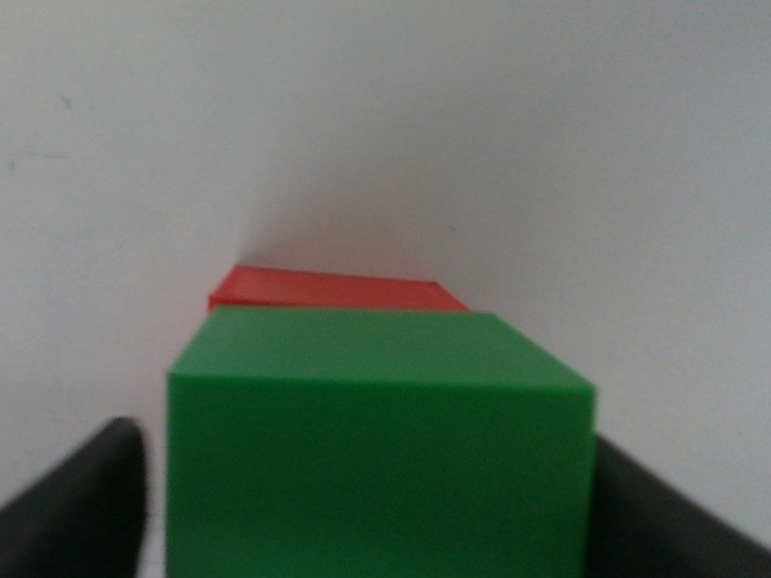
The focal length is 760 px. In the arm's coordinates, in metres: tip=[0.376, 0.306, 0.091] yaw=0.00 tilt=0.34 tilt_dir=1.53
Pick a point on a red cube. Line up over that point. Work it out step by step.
Red cube: pixel (334, 289)
Going straight down, the gripper lands at: (336, 483)
Offset right in the picture ≈ 0.003 m
Offset up in the picture ≈ 0.028 m
Picture right, in the arm's axes = (cos(yaw), sin(yaw)) = (cos(0.00), sin(0.00)) = (1.000, 0.000)
Picture up, in the arm's axes = (-sin(yaw), cos(yaw)) = (0.000, 1.000)
Move = offset right × picture right + offset up × picture up = 0.003 × (1.000, 0.000) + 0.028 × (0.000, 1.000) = (0.003, 0.028) m
Target = tip + move = (0.376, 0.306) + (0.003, 0.028) = (0.379, 0.334) m
Distance to move = √(0.003² + 0.028²) = 0.028 m
Already lined up (within 0.02 m)? 0.028 ≥ 0.02, so no
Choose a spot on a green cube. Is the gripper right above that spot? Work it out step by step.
Green cube: pixel (382, 443)
Going straight down, the gripper lands at: (336, 483)
Offset right in the picture ≈ 0.004 m
Offset up in the picture ≈ 0.013 m
Picture right, in the arm's axes = (cos(yaw), sin(yaw)) = (cos(0.00), sin(0.00)) = (1.000, 0.000)
Picture up, in the arm's axes = (-sin(yaw), cos(yaw)) = (0.000, 1.000)
Move = offset right × picture right + offset up × picture up = 0.004 × (1.000, 0.000) + 0.013 × (0.000, 1.000) = (0.004, 0.013) m
Target = tip + move = (0.376, 0.306) + (0.004, 0.013) = (0.380, 0.319) m
Distance to move = √(0.004² + 0.013²) = 0.014 m
Lined up (within 0.02 m)? 0.014 < 0.02, so yes
